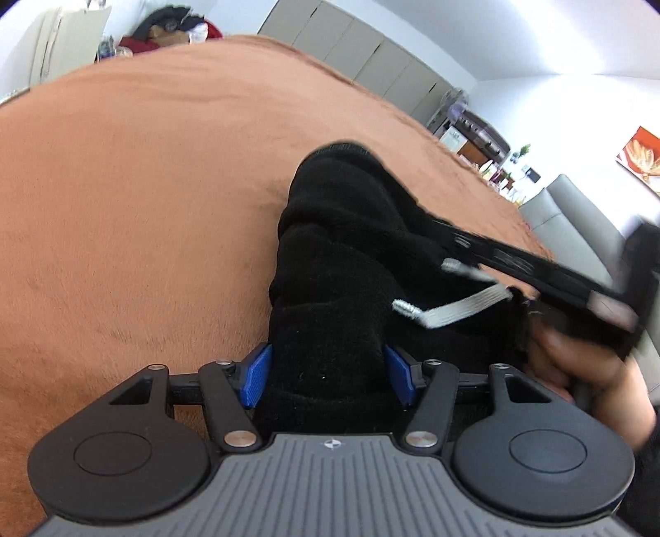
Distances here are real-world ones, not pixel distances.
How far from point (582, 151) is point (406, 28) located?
9.378 feet

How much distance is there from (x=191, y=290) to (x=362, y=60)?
4420 millimetres

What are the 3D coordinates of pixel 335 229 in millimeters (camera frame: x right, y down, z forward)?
(-3, -32, 171)

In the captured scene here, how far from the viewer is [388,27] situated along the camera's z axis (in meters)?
3.067

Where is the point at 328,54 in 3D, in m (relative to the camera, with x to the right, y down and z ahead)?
(-0.149, -3.039, 3.255)

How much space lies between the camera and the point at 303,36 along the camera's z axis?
3.024m

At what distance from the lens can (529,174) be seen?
250.0cm

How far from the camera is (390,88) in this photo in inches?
145.49

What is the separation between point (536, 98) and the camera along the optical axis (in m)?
2.577

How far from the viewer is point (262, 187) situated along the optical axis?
0.263m

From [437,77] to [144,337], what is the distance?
4870 mm

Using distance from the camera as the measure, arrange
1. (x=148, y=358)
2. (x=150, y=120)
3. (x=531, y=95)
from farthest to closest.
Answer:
1. (x=531, y=95)
2. (x=150, y=120)
3. (x=148, y=358)

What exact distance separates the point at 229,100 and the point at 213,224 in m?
0.259

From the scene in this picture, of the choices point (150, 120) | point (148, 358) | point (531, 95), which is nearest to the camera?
point (148, 358)

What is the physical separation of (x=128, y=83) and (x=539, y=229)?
7.464 ft

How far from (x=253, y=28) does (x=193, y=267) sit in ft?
14.193

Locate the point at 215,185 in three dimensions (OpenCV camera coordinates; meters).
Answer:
(-0.101, -0.083, 0.232)

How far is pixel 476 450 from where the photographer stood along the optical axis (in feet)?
0.200

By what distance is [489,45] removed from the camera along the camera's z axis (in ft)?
8.624

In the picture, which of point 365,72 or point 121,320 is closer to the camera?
point 121,320

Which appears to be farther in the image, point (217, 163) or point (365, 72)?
point (365, 72)

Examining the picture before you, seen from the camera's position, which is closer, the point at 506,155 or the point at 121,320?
the point at 121,320

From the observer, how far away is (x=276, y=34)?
9.662 ft
